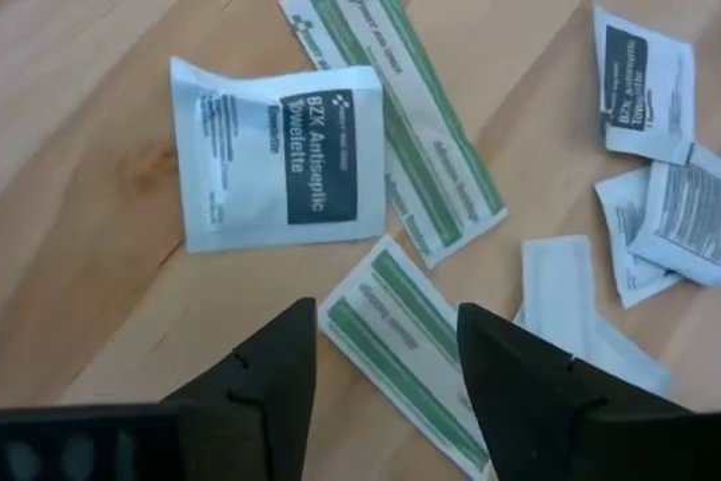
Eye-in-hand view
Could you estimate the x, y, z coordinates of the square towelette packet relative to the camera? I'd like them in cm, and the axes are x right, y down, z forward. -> -2.0, -2.5, 11.7
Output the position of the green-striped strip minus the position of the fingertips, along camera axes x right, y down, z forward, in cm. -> 0.4, 0.5, 2.5
